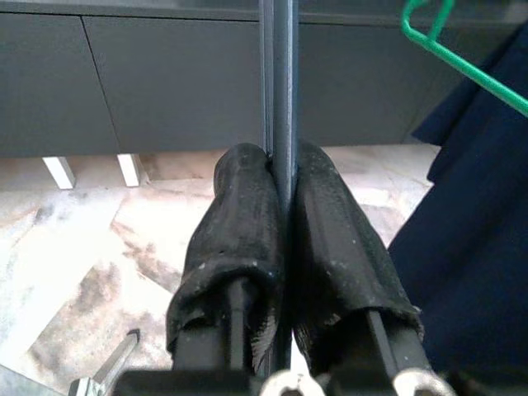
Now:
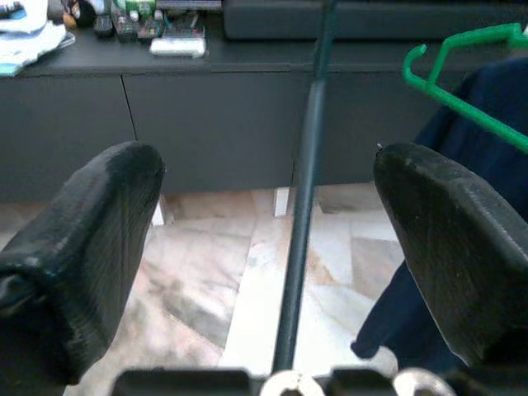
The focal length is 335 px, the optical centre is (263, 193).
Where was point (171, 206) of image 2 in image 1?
[145, 166]
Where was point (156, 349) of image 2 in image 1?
[132, 312]
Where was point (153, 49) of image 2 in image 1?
out of view
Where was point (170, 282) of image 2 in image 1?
[145, 244]
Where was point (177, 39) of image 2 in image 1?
out of view
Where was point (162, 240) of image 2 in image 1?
[137, 201]
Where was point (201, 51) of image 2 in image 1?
out of view
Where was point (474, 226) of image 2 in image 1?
on the gripper
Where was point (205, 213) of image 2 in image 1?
[181, 173]
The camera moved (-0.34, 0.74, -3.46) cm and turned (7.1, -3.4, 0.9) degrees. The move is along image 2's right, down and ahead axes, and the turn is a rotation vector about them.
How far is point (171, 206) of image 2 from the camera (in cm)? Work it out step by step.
In image 1: (145, 166)
Lens distortion: small
With the camera's turn undone = (145, 166) rotated by (-7.1, 3.4, -0.9) degrees = (167, 209)
Shift in x = 167 - 171 = -4 px, too small to triangulate
Depth by eye ≈ 119.2 cm
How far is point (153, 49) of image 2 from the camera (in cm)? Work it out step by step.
In image 1: out of view, so can't triangulate
Depth by eye ≈ 71.8 cm
